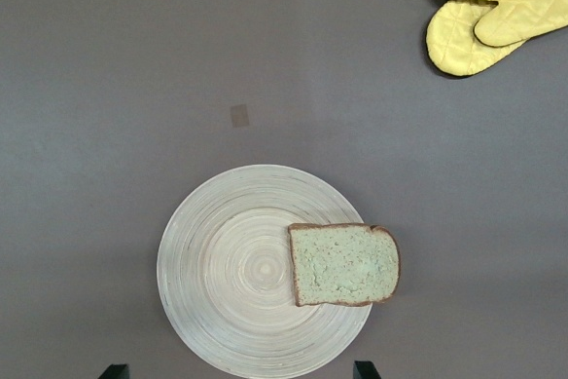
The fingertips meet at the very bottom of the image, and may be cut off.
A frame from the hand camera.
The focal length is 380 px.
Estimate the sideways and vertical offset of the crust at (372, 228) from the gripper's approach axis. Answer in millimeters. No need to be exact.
right: 144, then up: 33
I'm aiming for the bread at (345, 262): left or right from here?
right
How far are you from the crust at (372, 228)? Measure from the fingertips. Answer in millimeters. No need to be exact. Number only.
356
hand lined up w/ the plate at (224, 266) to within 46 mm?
No
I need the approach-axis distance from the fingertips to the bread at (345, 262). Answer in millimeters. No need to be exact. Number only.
336
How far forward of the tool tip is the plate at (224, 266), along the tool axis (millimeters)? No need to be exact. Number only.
379
